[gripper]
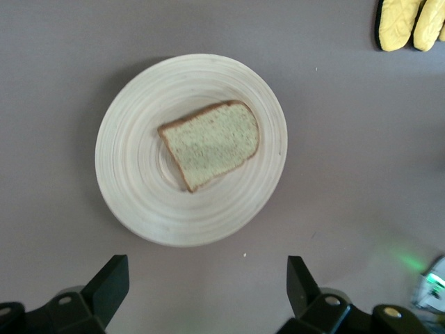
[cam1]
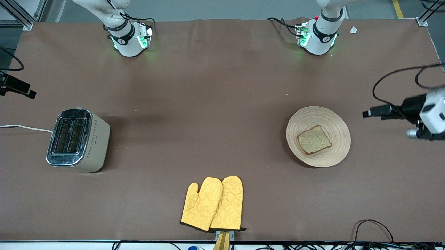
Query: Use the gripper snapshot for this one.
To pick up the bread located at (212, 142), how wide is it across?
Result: ~141 millimeters
